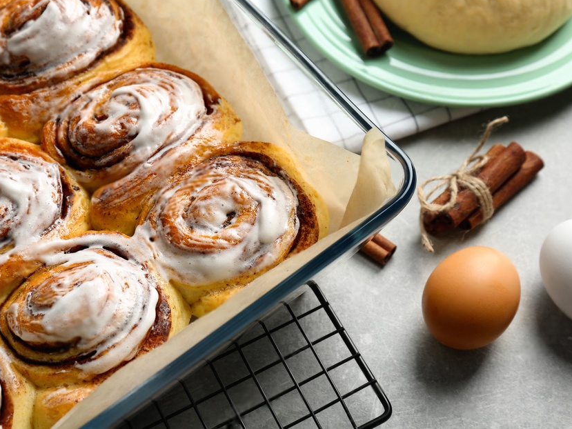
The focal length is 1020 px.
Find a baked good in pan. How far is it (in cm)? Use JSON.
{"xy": [85, 309], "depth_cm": 43.2}
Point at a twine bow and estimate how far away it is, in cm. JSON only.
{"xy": [459, 183], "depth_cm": 55.5}
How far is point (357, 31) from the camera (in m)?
0.59
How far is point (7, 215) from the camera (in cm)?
46.5
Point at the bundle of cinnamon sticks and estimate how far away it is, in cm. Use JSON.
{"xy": [496, 180], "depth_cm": 55.4}
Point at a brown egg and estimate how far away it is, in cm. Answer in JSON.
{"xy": [471, 297], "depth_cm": 48.8}
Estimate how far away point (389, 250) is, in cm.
54.5
